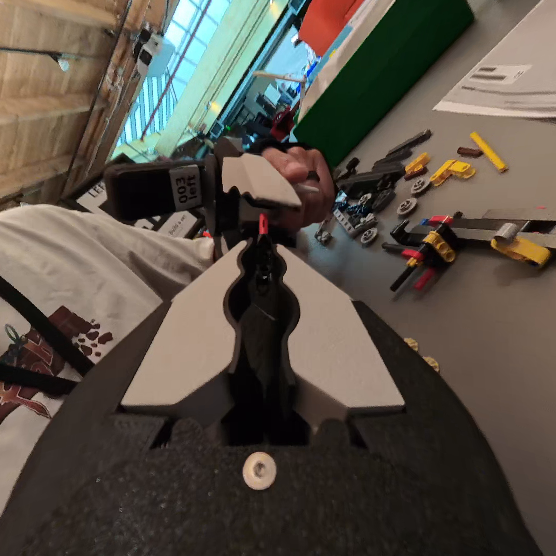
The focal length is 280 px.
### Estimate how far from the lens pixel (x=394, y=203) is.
~28.8 cm

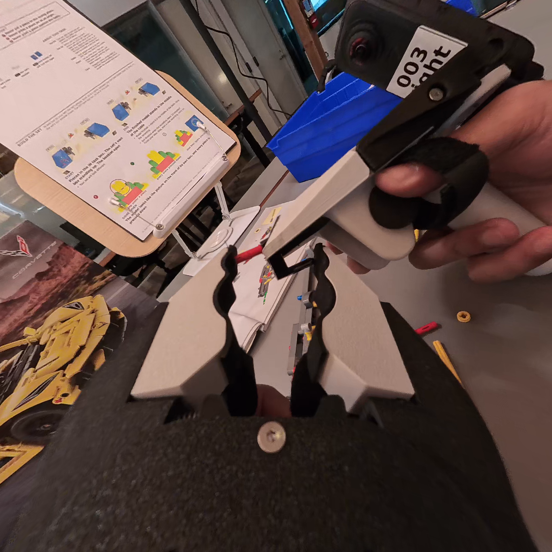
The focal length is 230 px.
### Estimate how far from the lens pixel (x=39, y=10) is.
~41.3 cm

